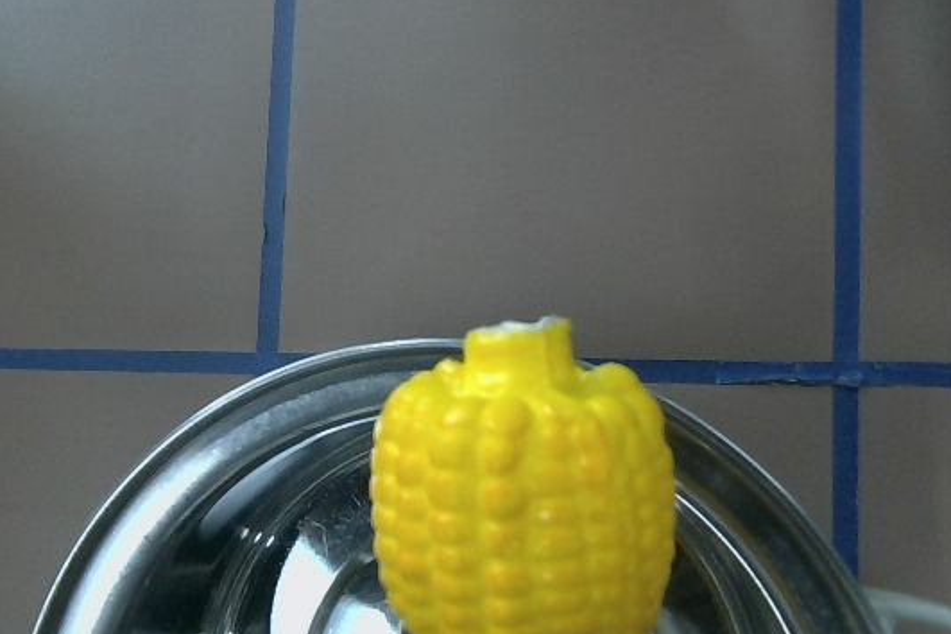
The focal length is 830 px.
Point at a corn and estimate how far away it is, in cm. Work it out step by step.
Location: (522, 488)
Edges: (376, 555), (672, 555)
Size in pixels = 672 - 376 = 296 px
Actual size: about 5.0 cm
Depth = focal length * actual size / size in pixels = 830 * 5.0 / 296 = 14.0 cm
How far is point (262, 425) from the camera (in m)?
0.235
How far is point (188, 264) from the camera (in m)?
0.378
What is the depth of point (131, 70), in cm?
39.1
